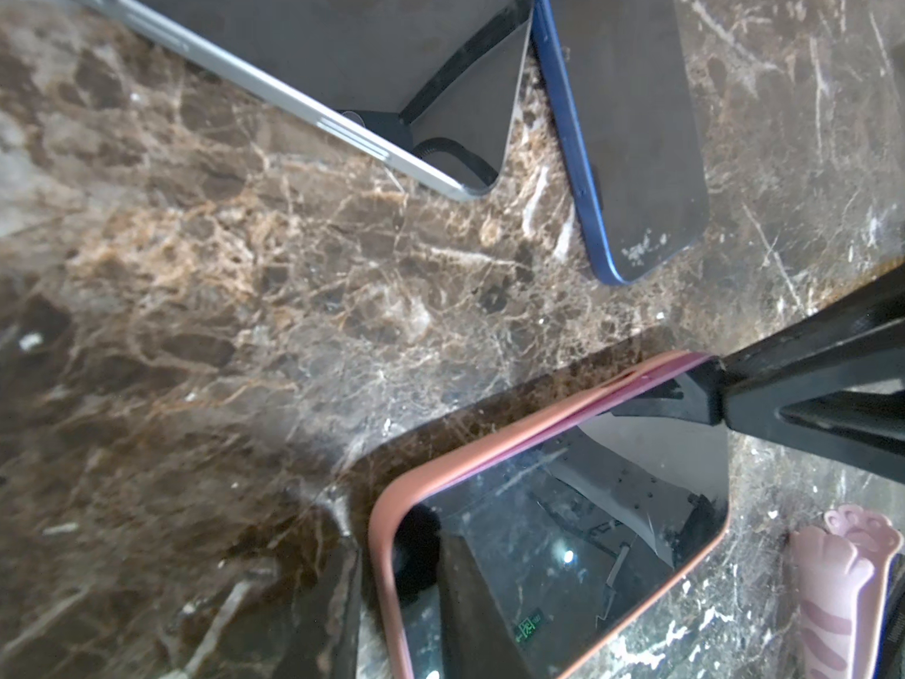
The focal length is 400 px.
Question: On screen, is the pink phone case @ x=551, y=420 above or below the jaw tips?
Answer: Above.

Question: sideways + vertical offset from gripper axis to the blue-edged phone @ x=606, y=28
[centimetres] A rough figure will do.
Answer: 7 centimetres right / 11 centimetres up.

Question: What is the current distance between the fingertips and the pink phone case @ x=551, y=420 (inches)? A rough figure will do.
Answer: About 2 inches.

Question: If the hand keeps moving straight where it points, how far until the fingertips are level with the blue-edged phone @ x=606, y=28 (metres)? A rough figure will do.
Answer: About 0.10 metres.

